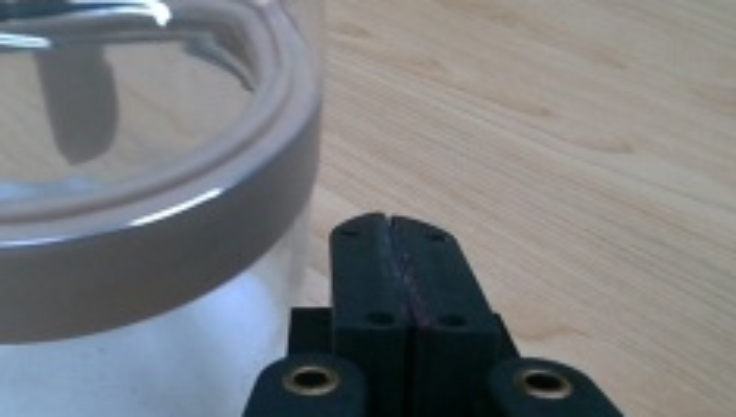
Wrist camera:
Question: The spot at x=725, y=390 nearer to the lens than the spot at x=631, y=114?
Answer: Yes

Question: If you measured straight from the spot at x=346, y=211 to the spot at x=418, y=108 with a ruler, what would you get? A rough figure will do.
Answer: 7 cm

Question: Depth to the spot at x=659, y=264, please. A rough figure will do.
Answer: 22 cm

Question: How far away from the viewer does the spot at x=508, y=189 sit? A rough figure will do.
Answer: 23 cm

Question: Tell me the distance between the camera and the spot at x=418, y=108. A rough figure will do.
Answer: 26 cm

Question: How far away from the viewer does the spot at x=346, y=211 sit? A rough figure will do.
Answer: 22 cm

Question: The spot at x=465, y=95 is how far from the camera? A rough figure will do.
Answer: 27 cm

